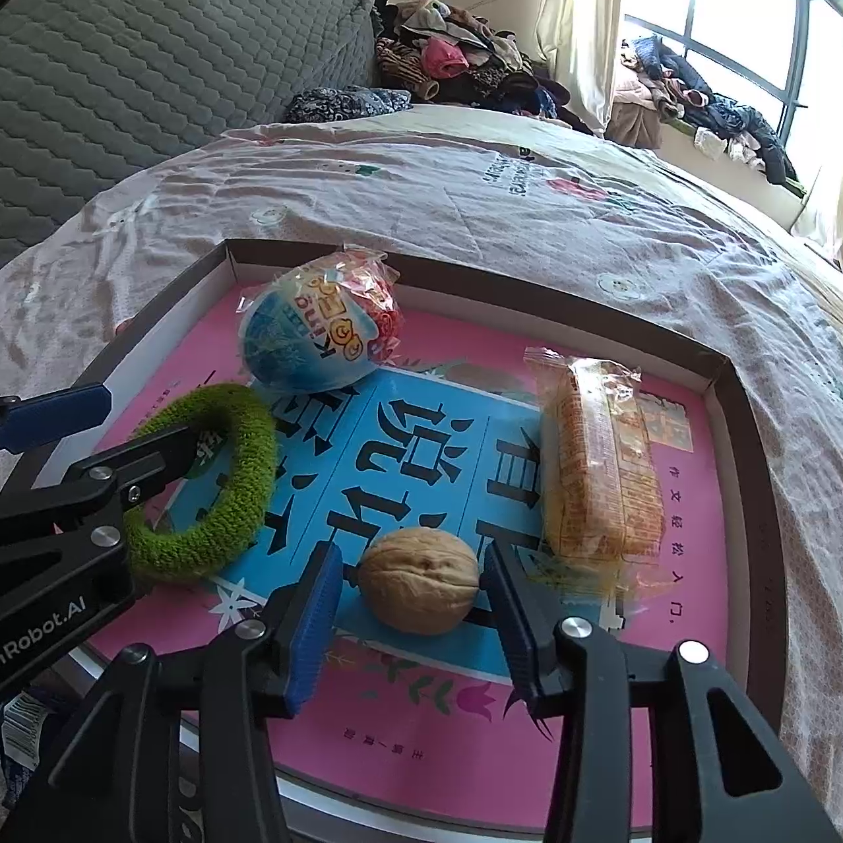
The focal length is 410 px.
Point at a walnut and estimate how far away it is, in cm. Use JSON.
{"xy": [423, 578], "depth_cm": 10.2}
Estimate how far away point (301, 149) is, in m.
0.416
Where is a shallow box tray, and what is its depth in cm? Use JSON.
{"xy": [743, 421], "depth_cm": 15.0}
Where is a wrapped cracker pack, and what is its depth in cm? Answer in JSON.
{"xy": [597, 474], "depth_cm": 12.3}
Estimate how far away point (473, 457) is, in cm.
15.9
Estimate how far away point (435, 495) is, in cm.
14.8
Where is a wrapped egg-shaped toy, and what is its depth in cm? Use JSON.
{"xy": [322, 342], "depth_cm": 14.2}
